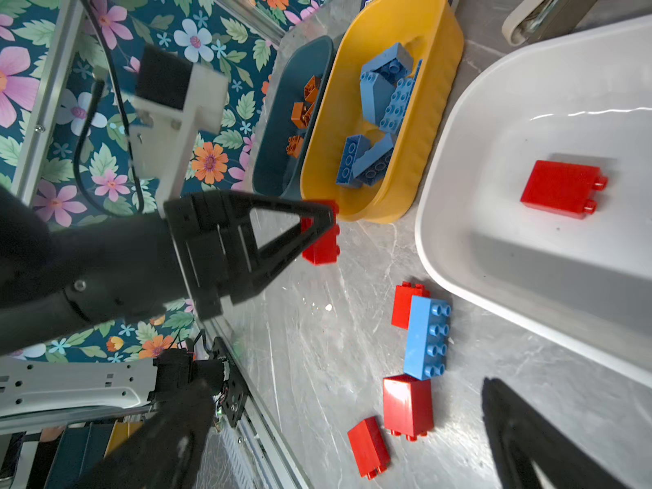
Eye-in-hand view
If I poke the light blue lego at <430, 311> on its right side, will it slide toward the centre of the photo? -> Yes
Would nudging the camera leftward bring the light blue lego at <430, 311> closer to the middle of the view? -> No
